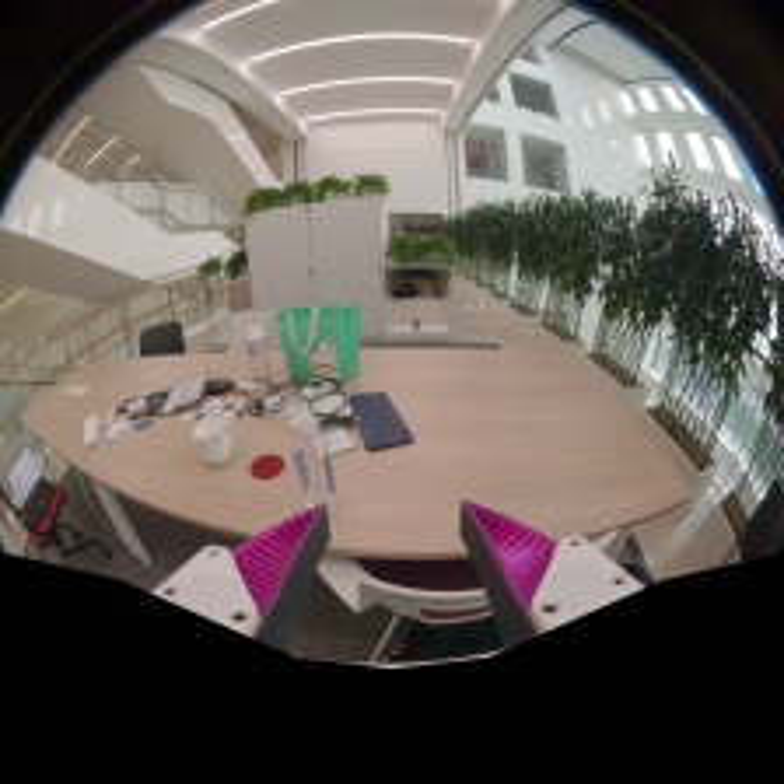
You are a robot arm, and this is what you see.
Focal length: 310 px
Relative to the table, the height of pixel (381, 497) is 0.0 cm.
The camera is 47.8 cm above the table.
